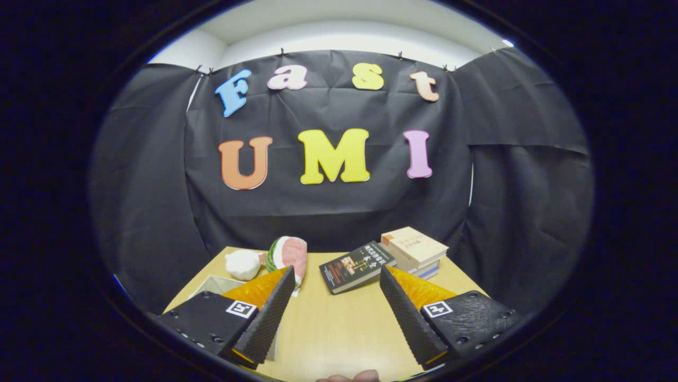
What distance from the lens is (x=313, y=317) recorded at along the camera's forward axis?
0.373m

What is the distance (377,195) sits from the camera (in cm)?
86.3

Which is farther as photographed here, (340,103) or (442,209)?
(442,209)

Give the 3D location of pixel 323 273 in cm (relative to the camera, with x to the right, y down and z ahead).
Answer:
(-7.6, 33.8, 57.0)

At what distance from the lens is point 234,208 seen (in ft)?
2.641

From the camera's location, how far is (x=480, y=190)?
812mm

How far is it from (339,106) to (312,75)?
324mm

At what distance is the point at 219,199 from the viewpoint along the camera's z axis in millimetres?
790

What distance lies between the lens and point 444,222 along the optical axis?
921 mm

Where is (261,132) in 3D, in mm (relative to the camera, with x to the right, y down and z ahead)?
(-450, -388, 803)

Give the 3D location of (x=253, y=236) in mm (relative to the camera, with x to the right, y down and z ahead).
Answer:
(-501, 273, 830)

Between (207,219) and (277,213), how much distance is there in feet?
1.671

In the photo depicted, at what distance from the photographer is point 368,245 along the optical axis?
2.163 ft

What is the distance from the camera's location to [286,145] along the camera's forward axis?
81.8cm

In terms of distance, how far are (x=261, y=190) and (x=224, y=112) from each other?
0.656m

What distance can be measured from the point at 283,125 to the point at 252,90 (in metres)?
0.402

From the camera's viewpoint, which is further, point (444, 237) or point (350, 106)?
point (444, 237)

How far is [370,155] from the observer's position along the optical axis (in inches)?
33.34

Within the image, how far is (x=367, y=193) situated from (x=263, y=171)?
559 mm

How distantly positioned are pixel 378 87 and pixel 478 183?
2.966 feet
